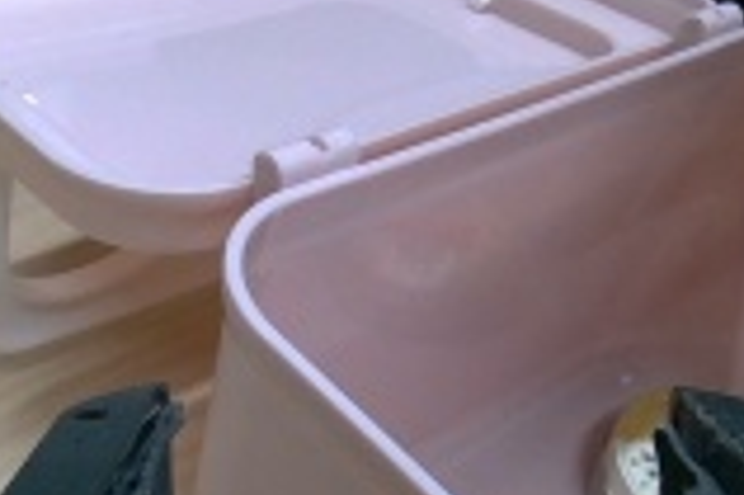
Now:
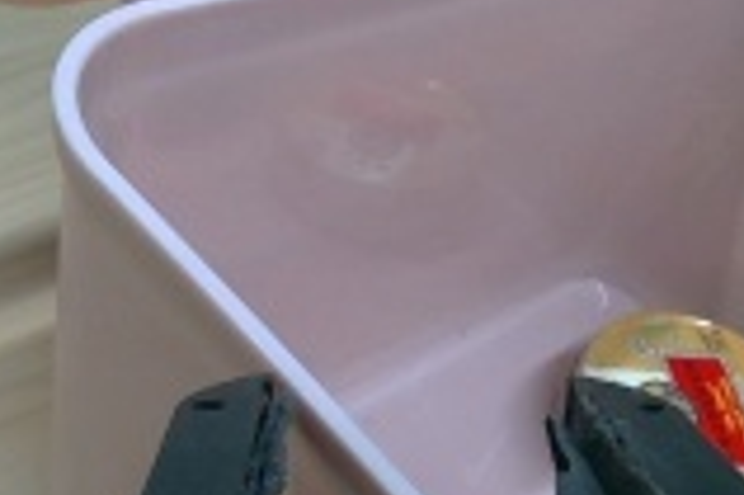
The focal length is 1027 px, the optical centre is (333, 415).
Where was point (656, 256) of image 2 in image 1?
[676, 339]
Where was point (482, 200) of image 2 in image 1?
[525, 302]
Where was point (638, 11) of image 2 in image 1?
[652, 145]
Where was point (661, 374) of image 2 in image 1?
hidden
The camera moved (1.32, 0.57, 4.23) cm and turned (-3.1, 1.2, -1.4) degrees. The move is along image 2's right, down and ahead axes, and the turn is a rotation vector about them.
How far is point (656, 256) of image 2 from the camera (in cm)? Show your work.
In image 1: (676, 339)
Lens distortion: small
Corrected for the turn = (676, 339) rotated by (3.1, -1.2, 1.4) degrees = (656, 292)
Parallax in y = 292 - 256 = 36 px
Pixels from centre = 292 - 415 = -123 px
Depth = (focal length × move down - pixels from centre × move ahead) / parallax = (1027 × 0.57 - (-123) × 4.23) / 36 = (585.39 - (-520.29)) / 36 = 1105.68 / 36 = 30.7 cm
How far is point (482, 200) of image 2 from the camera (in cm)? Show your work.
In image 1: (525, 302)
Lens distortion: small
Corrected for the turn = (525, 302) rotated by (3.1, -1.2, 1.4) degrees = (508, 250)
Parallax in y = 250 - 200 = 50 px
Pixels from centre = 250 - 415 = -165 px
Depth = (focal length × move down - pixels from centre × move ahead) / parallax = (1027 × 0.57 - (-165) × 4.23) / 50 = (585.39 - (-697.95)) / 50 = 1283.34 / 50 = 25.7 cm
